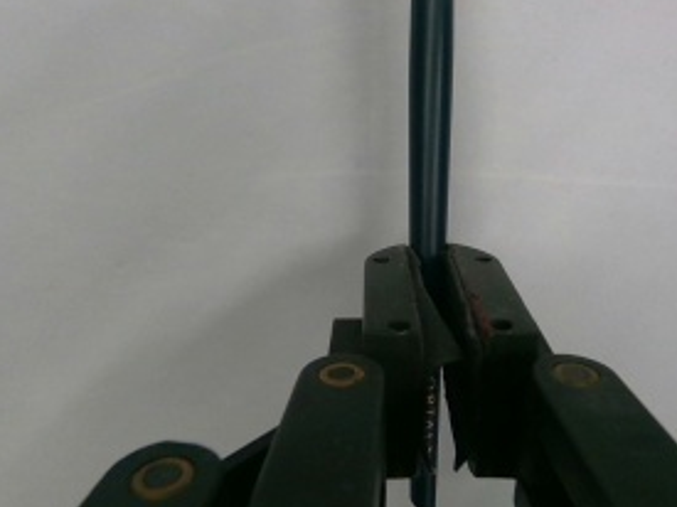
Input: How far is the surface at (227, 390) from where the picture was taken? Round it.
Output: About 12 centimetres.
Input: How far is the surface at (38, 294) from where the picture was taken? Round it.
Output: About 12 centimetres.
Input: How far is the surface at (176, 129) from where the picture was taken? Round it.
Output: About 12 centimetres.
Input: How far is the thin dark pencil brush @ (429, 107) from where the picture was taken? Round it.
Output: About 9 centimetres.
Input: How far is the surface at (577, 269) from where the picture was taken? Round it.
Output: About 12 centimetres.
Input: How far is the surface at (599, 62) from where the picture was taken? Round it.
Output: About 12 centimetres.
